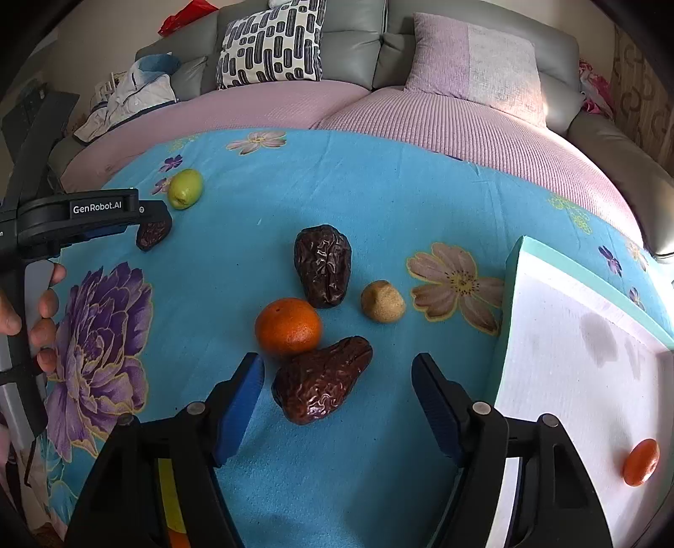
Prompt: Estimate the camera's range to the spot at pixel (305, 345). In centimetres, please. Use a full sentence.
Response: The depth of the spot at pixel (305, 345) is 12.7 cm.

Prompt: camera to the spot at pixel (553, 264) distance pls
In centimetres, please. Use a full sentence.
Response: From where the picture was taken, the spot at pixel (553, 264) is about 14.2 cm away.

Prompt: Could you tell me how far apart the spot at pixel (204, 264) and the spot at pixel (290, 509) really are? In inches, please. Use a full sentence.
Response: The Euclidean distance from the spot at pixel (204, 264) to the spot at pixel (290, 509) measures 7.0 in.

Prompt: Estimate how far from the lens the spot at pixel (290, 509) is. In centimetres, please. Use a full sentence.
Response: The camera is separated from the spot at pixel (290, 509) by 9.2 cm.

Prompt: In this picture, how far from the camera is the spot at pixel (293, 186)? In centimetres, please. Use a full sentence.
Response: The range from the camera to the spot at pixel (293, 186) is 23.5 cm.

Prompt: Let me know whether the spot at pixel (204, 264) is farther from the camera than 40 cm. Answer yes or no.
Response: No

